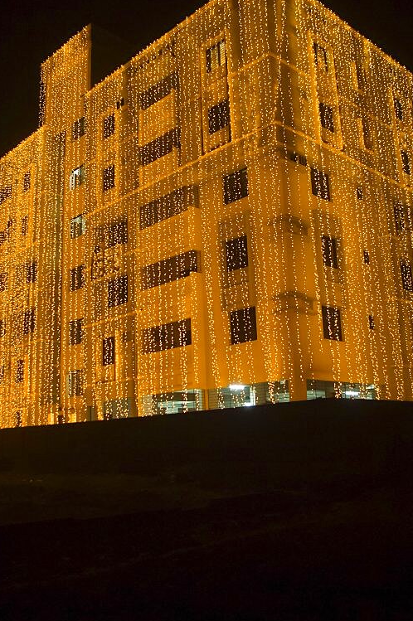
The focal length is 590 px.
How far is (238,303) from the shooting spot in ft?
83.7

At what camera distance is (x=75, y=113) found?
35.9 meters

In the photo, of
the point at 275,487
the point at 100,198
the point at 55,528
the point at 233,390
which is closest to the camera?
the point at 55,528

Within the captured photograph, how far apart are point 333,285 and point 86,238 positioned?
15.2 meters

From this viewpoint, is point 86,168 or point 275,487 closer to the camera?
point 275,487

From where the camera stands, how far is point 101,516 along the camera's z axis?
1238 centimetres

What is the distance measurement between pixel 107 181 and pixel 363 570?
28.5 meters

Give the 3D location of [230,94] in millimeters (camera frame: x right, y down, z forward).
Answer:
(1112, -9809, 26775)

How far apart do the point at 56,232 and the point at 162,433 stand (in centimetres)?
1979

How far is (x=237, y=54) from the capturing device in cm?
2696

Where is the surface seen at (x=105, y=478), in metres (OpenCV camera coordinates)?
(-3.42, 5.71, 20.04)

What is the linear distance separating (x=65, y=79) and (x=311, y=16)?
16713mm

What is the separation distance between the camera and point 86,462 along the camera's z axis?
2285 cm

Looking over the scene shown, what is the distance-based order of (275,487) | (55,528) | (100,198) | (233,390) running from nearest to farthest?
1. (55,528)
2. (275,487)
3. (233,390)
4. (100,198)

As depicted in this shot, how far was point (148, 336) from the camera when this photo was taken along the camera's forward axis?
28.8 metres

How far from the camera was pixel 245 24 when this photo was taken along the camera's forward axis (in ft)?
87.9

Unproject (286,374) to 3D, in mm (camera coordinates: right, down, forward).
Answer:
(3116, 2487, 23057)

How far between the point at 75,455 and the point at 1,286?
2072 cm

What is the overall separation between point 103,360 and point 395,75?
22501 mm

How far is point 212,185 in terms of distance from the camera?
27237mm

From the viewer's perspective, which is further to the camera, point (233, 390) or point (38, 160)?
point (38, 160)

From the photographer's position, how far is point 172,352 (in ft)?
89.1

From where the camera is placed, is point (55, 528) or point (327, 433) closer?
point (55, 528)
